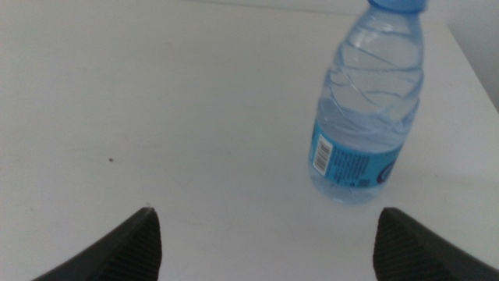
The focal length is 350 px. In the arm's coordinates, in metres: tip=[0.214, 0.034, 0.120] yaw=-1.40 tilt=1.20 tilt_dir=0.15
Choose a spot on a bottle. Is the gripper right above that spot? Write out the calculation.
Bottle: at (368, 104)
Spot straight below the gripper: below the image
Error right in the image ≈ 0.065 m
Error up in the image ≈ 0.106 m
Image right, in the arm's axes = (cos(yaw), sin(yaw)) = (cos(-1.40), sin(-1.40)) = (0.170, -0.985)
Image up, in the arm's axes = (-sin(yaw), cos(yaw)) = (0.985, 0.170)
Move = error right × image right + error up × image up = 0.065 × (0.170, -0.985) + 0.106 × (0.985, 0.170) = (0.115, -0.046) m
Goal = tip + move = (0.214, 0.034) + (0.115, -0.046) = (0.329, -0.012) m
Length of the move = √(0.115² + (-0.046)²) = 0.124 m
Lined up (within 0.02 m)? 0.124 ≥ 0.02, so no
